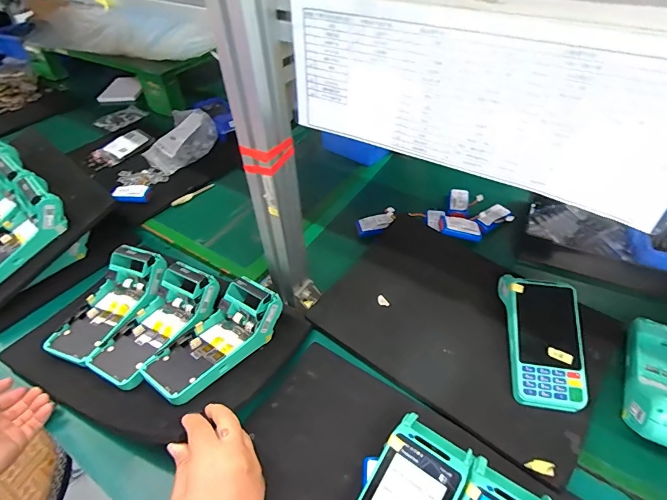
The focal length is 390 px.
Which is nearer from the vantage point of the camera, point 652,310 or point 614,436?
point 614,436

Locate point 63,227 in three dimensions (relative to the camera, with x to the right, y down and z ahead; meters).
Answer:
(-0.418, -0.035, 0.603)

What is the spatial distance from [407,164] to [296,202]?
410mm

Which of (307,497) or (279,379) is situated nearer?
(307,497)

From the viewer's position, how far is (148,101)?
106.7cm

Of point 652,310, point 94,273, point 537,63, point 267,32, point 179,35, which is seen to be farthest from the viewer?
point 179,35

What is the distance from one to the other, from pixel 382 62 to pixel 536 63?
111 mm

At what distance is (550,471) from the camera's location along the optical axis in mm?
398

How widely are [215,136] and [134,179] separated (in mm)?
190

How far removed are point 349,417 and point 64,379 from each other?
35.7 cm

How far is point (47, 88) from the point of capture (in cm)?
120.0

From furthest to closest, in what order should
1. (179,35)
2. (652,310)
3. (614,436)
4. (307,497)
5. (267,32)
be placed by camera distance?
(179,35), (652,310), (614,436), (307,497), (267,32)

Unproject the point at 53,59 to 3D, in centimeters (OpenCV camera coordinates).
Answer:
(-90.8, -61.7, 126.3)

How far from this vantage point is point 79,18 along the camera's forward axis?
1150mm

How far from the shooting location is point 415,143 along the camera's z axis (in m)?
0.329

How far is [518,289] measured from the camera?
491mm

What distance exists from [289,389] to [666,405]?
15.62 inches

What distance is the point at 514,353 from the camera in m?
0.459

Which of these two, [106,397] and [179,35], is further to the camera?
[179,35]

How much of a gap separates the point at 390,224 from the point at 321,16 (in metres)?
0.389

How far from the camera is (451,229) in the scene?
2.057 ft

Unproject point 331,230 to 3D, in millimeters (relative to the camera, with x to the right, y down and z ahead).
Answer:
(-3, -34, 692)

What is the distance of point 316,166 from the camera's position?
92.7cm
